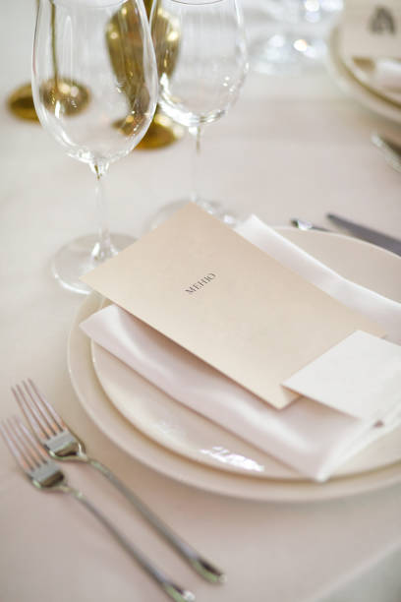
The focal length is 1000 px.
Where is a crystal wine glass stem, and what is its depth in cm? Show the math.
Pixel: (101, 213)
Opposite edges: (98, 163), (102, 261)
Apparent size = sqrt((102 - 98)**2 + (261 - 163)**2) = 98 px
Real size ~ 7.6 cm
Depth = focal length * real size / apparent size = 1000 * 7.6 / 98 = 77.6 cm
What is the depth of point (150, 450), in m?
0.59
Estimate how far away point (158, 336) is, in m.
0.65
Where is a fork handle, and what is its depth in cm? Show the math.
Pixel: (163, 528)
Opposite edges: (87, 457), (223, 581)
Apparent size = sqrt((223 - 87)**2 + (581 - 457)**2) = 184 px
Real size ~ 10.4 cm
Depth = focal length * real size / apparent size = 1000 * 10.4 / 184 = 56.5 cm
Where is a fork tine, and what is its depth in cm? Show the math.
Pixel: (32, 413)
Opposite edges: (14, 387), (48, 437)
Apparent size = sqrt((48 - 14)**2 + (437 - 387)**2) = 60 px
Real size ~ 3.9 cm
Depth = focal length * real size / apparent size = 1000 * 3.9 / 60 = 65.0 cm
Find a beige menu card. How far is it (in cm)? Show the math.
Pixel: (227, 301)
Opposite edges: (118, 254), (383, 333)
Apparent size = sqrt((383 - 118)**2 + (333 - 254)**2) = 277 px
Real size ~ 18.2 cm
Depth = focal length * real size / apparent size = 1000 * 18.2 / 277 = 65.7 cm
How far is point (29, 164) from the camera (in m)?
0.89
